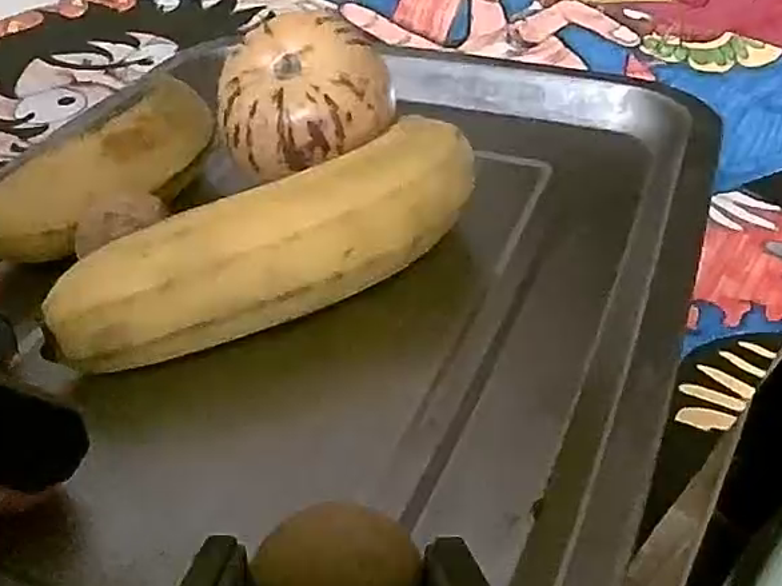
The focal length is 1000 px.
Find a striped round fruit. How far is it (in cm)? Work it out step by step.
Pixel: (304, 87)
Opposite edges: (219, 124), (379, 53)
Size in pixels = √((379 − 219)² + (124 − 53)²) = 175 px
Physical size ≈ 5.0 cm
Distance from the camera = focal length × physical size / size in pixels = 1000 × 5.0 / 175 = 28.6 cm
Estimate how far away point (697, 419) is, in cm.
21.6
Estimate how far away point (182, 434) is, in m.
0.215
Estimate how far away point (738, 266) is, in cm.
26.7
